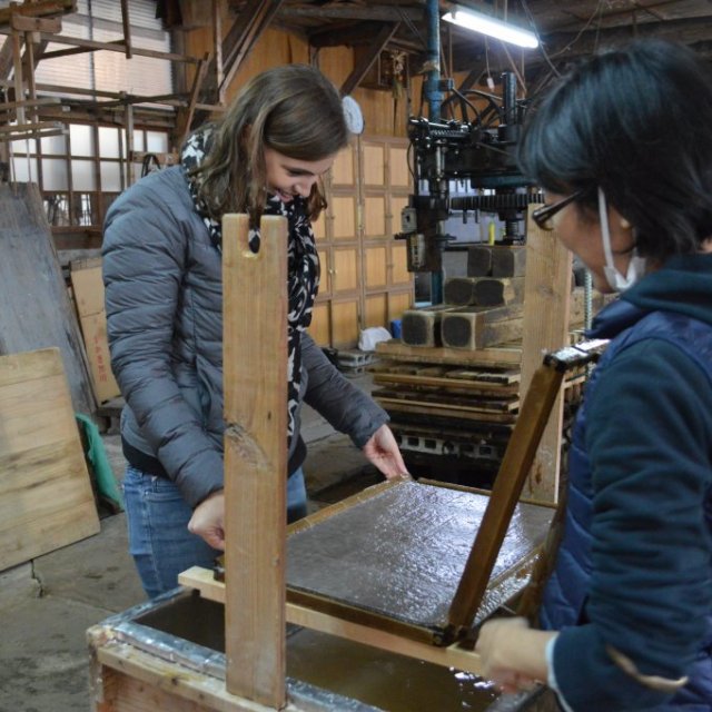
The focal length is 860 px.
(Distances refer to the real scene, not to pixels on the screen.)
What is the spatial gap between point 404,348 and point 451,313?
29 cm

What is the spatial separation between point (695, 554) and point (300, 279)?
1073 mm

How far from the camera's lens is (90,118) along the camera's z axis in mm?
5949

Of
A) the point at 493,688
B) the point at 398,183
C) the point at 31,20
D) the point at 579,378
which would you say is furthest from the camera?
the point at 398,183

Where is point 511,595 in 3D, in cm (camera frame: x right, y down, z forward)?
(23, 36, 128)

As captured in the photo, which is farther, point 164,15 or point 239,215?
point 164,15

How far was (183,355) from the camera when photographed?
1.56 m

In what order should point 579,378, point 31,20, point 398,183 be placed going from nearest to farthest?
point 579,378 < point 31,20 < point 398,183

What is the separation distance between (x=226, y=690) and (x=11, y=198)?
4.77 m

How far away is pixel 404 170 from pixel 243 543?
8507 millimetres

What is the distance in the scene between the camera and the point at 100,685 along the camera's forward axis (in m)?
1.28

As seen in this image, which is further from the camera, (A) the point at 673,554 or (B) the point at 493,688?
(B) the point at 493,688

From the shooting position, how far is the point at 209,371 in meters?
1.55

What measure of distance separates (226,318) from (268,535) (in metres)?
0.26

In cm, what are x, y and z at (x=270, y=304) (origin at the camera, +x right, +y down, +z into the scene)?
(-10, -6, 98)

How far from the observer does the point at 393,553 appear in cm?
144

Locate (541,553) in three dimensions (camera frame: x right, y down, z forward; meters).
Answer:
(0.25, 0.26, 1.14)

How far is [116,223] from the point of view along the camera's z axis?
1506 millimetres

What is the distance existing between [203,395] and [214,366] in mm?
59

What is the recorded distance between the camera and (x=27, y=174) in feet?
19.0

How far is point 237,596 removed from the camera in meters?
1.06

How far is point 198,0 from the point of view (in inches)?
245

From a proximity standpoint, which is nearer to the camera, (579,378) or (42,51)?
(579,378)
